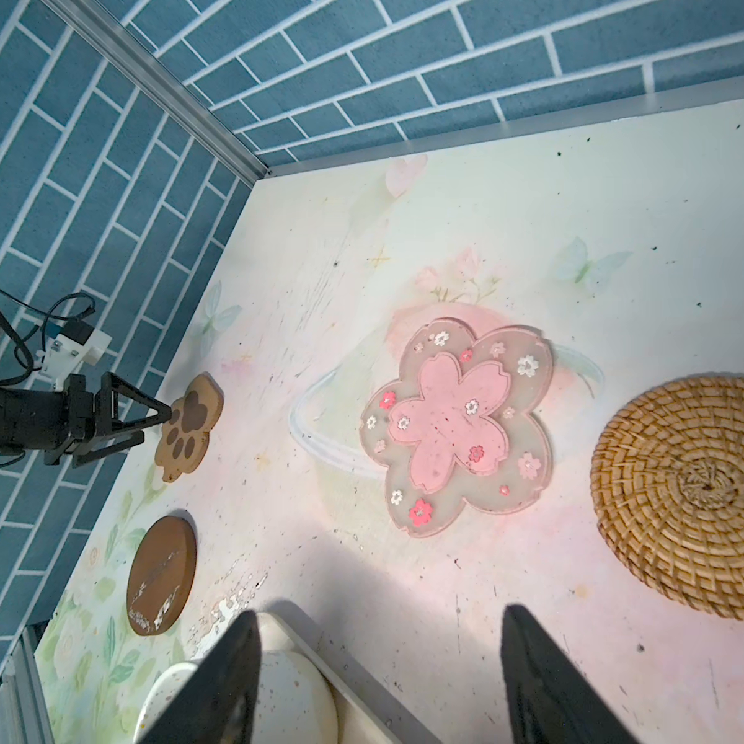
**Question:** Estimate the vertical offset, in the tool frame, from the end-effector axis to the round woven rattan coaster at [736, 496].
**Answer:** 1.8 in down.

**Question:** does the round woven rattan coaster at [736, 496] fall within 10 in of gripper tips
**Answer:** Yes.

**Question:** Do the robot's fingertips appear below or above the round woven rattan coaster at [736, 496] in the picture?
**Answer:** Below.

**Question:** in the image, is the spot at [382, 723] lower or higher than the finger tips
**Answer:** Lower.

